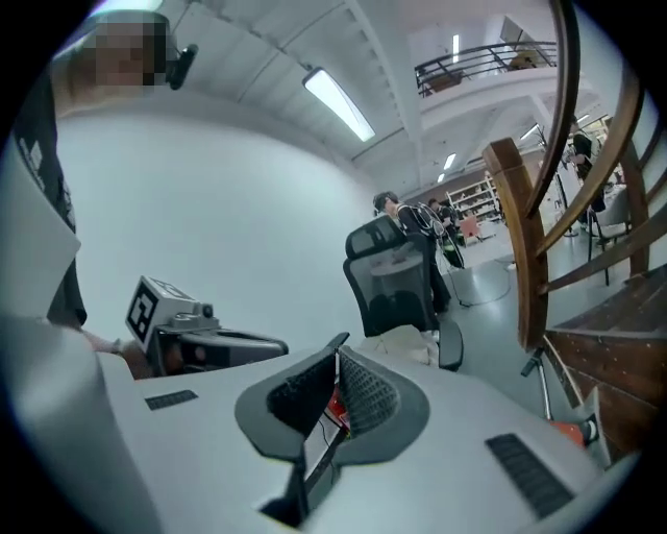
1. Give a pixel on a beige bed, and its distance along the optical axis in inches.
I can't see the beige bed here.
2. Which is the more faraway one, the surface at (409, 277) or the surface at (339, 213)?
The surface at (339, 213).
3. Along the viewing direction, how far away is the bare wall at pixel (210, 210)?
Around 23.6 in.
